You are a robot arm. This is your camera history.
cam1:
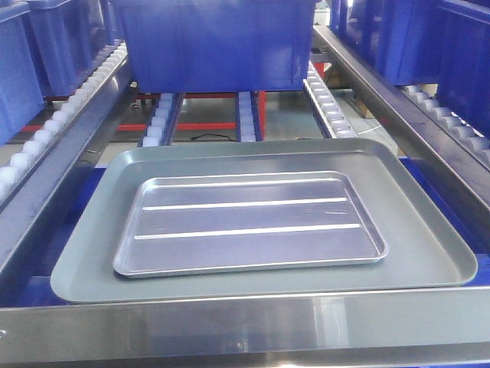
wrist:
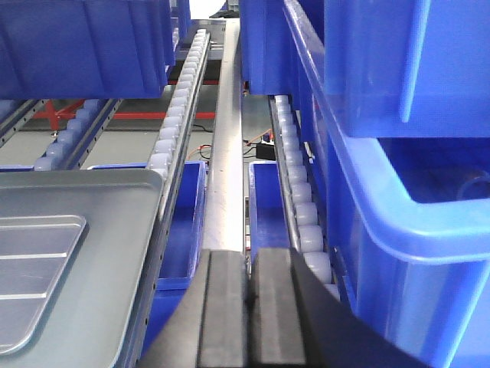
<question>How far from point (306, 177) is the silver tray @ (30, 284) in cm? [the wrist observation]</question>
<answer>30.4 cm</answer>
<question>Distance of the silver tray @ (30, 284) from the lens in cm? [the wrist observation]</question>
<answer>31.9 cm</answer>
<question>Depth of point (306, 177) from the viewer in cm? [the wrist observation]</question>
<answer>45.8 cm</answer>
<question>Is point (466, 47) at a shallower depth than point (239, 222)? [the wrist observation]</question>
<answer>yep</answer>
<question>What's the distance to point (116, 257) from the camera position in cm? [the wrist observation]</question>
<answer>34.5 cm</answer>
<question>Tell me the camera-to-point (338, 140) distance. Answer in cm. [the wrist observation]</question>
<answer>21.4 cm</answer>
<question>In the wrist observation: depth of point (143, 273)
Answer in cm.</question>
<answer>33.5 cm</answer>
